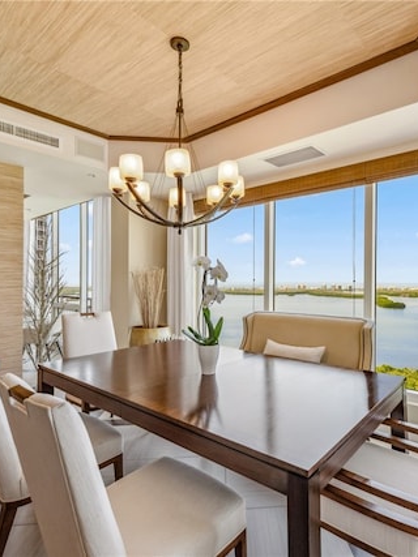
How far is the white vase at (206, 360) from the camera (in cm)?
183.0
